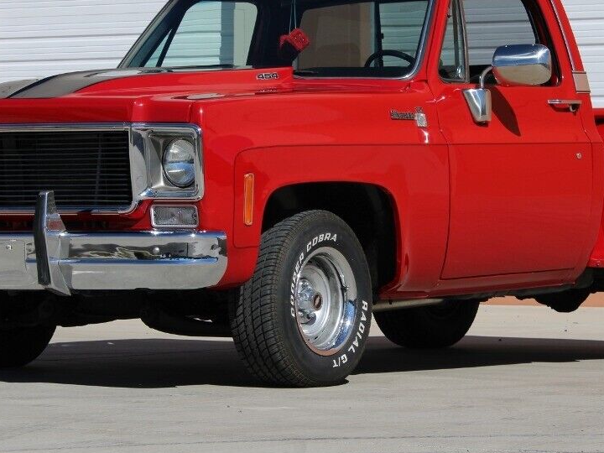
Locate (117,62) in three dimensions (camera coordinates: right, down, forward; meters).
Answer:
(-1.82, -1.62, 17.86)

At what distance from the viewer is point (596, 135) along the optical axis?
9.25 metres

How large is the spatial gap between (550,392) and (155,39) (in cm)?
279

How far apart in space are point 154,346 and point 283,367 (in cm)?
352

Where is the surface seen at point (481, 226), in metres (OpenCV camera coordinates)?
(0.84, 0.00, 8.50)

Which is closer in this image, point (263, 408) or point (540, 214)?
point (263, 408)

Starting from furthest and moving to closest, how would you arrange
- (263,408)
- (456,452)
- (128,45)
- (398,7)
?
(128,45), (398,7), (263,408), (456,452)

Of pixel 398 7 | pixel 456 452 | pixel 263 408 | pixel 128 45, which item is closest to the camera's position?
pixel 456 452

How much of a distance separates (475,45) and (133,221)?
218cm

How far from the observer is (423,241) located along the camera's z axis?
8183 millimetres

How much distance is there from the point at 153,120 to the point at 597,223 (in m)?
2.90

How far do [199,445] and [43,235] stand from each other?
5.43 ft

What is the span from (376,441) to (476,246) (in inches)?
97.3

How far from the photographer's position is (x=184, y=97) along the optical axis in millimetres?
7527

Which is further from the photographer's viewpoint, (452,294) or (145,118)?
(452,294)

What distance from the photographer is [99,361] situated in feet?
31.7

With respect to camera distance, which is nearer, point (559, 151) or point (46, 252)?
point (46, 252)

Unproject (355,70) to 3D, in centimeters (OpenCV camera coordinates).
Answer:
(25, -72, 843)

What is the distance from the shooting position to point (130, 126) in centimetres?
730

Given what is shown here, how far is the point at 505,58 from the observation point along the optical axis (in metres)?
8.38

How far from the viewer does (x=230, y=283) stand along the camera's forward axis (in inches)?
293

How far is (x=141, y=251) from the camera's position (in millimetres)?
7303

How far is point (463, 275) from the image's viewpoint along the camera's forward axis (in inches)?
336
